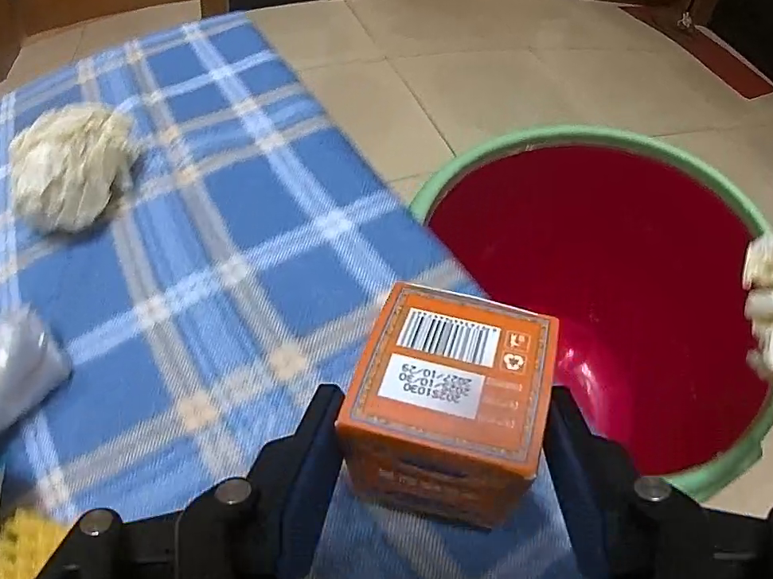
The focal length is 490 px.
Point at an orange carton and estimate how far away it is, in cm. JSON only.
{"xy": [439, 425], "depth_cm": 9.7}
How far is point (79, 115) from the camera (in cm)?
16.8
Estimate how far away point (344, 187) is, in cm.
21.9
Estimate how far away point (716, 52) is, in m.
1.945
